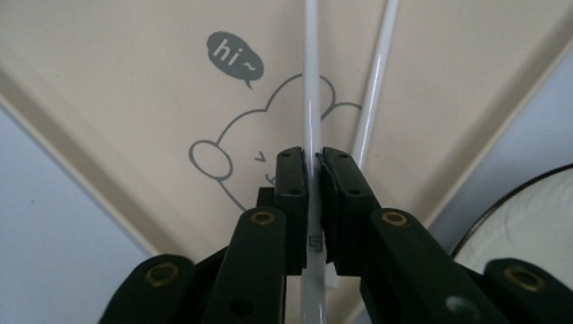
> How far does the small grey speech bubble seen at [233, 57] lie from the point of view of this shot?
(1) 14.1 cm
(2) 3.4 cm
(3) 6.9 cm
1
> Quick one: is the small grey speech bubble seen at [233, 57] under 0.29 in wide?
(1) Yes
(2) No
2
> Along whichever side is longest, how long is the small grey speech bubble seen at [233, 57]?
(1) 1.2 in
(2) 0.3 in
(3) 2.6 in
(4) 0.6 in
1
